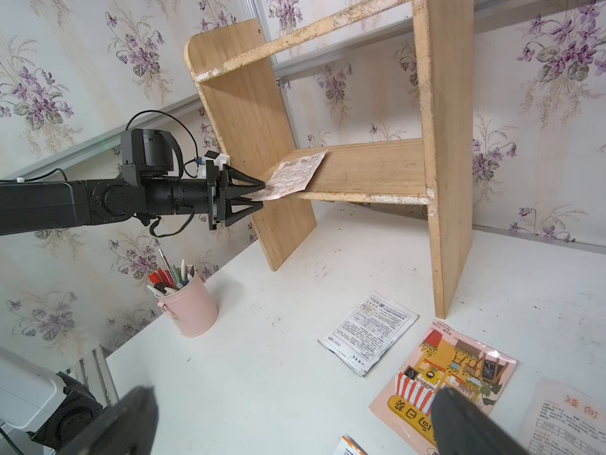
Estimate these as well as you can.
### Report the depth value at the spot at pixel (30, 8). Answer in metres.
About 0.515 m.

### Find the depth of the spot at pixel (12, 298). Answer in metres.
About 0.560 m.

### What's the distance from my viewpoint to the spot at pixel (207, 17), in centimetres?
About 73.3 cm.

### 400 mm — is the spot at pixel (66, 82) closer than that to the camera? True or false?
False.

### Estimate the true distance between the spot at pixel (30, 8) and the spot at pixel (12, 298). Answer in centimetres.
About 51.9 cm.

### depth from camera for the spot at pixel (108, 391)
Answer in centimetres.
About 55.3 cm.

